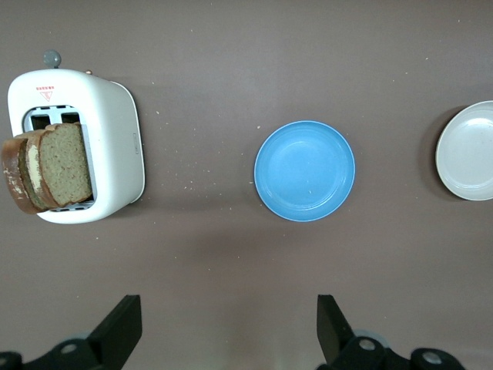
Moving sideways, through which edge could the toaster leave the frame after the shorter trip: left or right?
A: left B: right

A

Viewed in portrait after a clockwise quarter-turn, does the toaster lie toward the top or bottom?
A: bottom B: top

B

